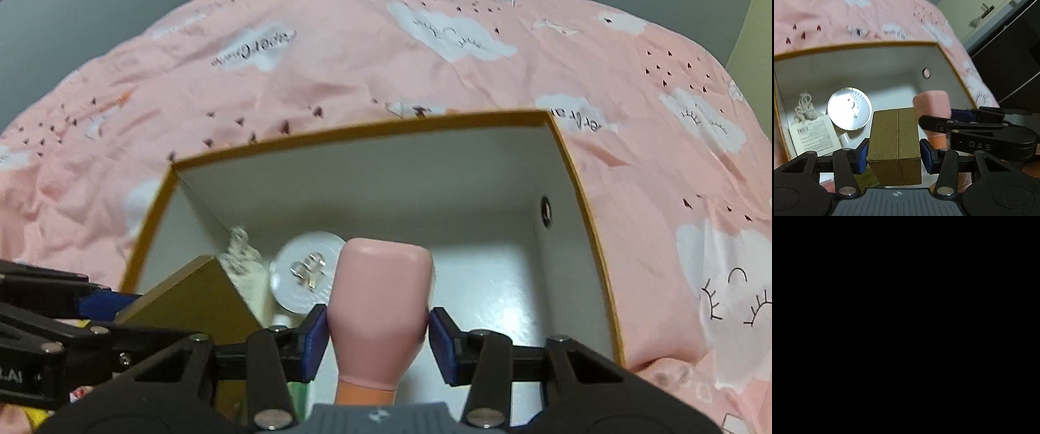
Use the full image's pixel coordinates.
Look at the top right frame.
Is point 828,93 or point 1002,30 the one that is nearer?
point 828,93

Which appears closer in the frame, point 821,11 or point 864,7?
point 821,11

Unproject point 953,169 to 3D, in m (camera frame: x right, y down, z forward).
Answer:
(0.024, 0.032, 0.081)

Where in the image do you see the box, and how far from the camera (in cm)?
(852, 45), 20.5 cm

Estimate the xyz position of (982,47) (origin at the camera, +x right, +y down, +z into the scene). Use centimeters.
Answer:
(101.1, -78.5, 194.3)

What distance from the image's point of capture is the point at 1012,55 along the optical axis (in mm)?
1657

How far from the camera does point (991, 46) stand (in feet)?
6.07

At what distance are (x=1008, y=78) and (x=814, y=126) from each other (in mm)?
2061

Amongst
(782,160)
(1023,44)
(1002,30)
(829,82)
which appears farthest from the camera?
(1002,30)

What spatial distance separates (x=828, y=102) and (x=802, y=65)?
78 mm

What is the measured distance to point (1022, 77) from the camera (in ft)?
5.19

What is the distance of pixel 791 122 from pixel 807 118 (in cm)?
3.3

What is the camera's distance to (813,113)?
0.22 m

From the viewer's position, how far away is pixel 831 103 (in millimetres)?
244

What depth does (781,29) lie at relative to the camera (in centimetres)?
25.7

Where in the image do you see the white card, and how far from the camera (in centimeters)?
(816, 134), 21.1 centimeters

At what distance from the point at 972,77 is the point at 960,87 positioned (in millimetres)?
269

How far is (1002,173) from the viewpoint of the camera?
6.7cm

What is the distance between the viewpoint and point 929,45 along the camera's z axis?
31.1cm
